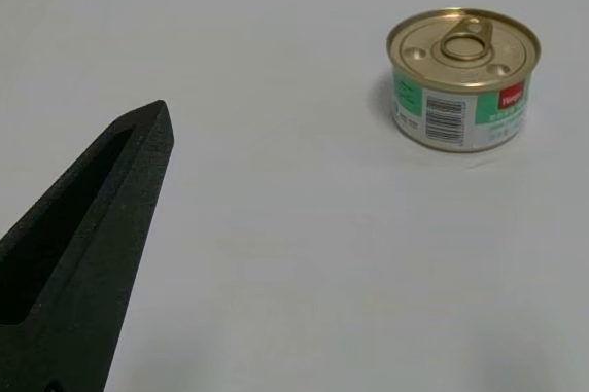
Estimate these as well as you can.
- How wide does the hand have to open to take the sealed tin can at [464, 78] in centimeters? Number only.
= 6
- Could you estimate how far the sealed tin can at [464, 78] is from the camera in centimeters? Number only.
= 30
